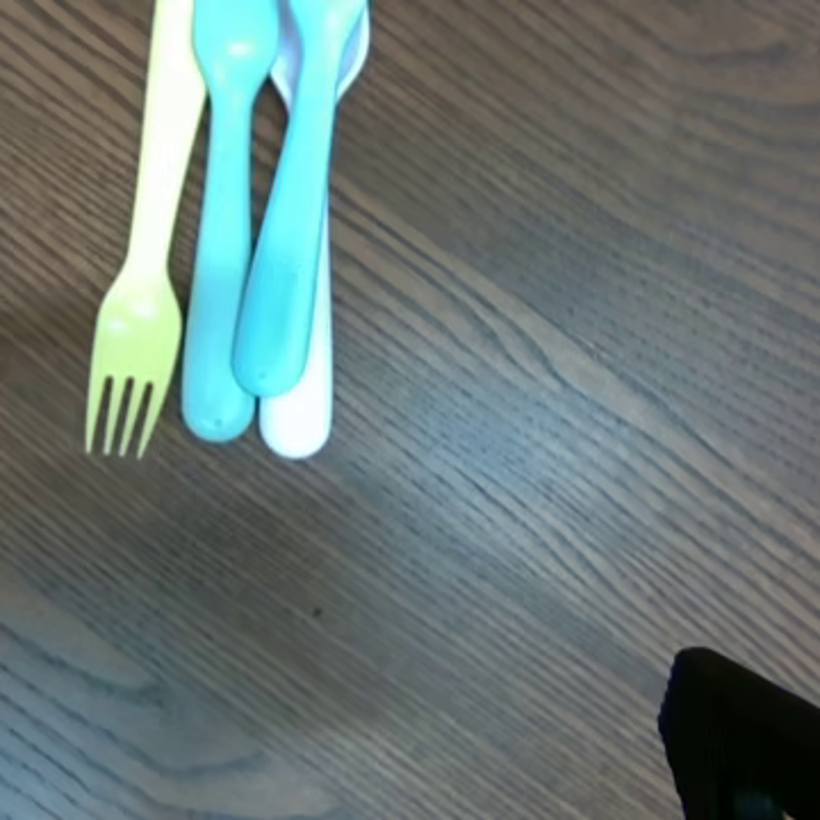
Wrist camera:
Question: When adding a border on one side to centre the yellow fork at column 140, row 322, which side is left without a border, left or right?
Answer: Right.

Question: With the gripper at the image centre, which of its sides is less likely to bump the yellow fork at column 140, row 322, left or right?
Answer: Right.

